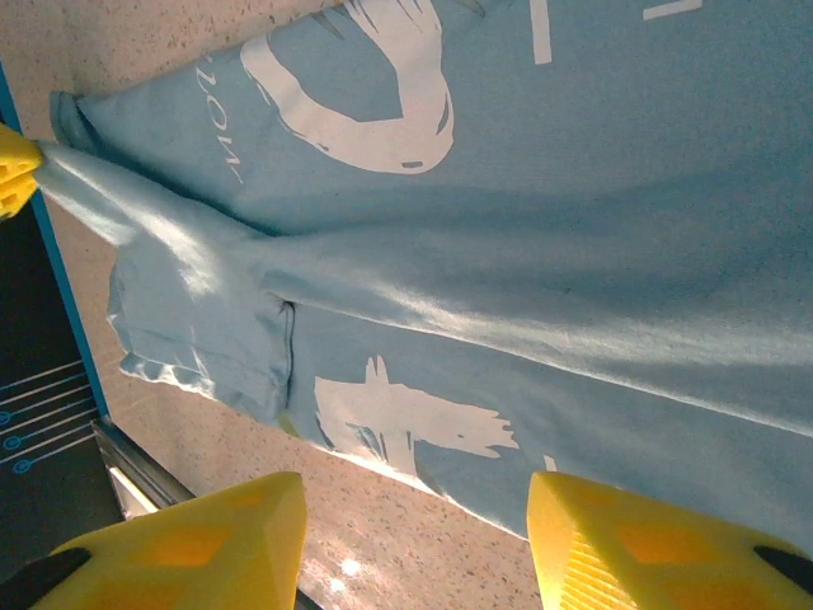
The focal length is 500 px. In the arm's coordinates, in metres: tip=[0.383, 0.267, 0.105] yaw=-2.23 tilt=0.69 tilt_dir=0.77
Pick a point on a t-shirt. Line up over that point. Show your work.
T-shirt: pixel (572, 253)
Spot straight below the gripper: (597, 336)
Offset right in the image ≈ -0.011 m
Offset up in the image ≈ 0.026 m
Image right, in the arm's axes = (cos(yaw), sin(yaw)) = (cos(-2.23), sin(-2.23)) = (-0.612, -0.790)
Image up, in the arm's axes = (-sin(yaw), cos(yaw)) = (0.790, -0.612)
Move = offset right × image right + offset up × image up = -0.011 × (-0.612, -0.790) + 0.026 × (0.790, -0.612) = (0.027, -0.007) m
Target = tip + move = (0.383, 0.267) + (0.027, -0.007) = (0.410, 0.260) m
Length of the move = √(0.027² + (-0.007)²) = 0.028 m
Lined up before moving (within 0.02 m)? 0.028 ≥ 0.02, so no
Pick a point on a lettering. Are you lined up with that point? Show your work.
Lettering: pixel (369, 76)
Spot straight below the gripper: (597, 336)
Offset right in the image ≈ -0.094 m
Offset up in the image ≈ 0.081 m
Image right, in the arm's axes = (cos(yaw), sin(yaw)) = (cos(-2.23), sin(-2.23)) = (-0.612, -0.790)
Image up, in the arm's axes = (-sin(yaw), cos(yaw)) = (0.790, -0.612)
Move = offset right × image right + offset up × image up = -0.094 × (-0.612, -0.790) + 0.081 × (0.790, -0.612) = (0.122, 0.025) m
Target = tip + move = (0.383, 0.267) + (0.122, 0.025) = (0.505, 0.292) m
Length of the move = √(0.122² + 0.025²) = 0.125 m
Lined up (within 0.02 m)? 0.125 ≥ 0.02, so no
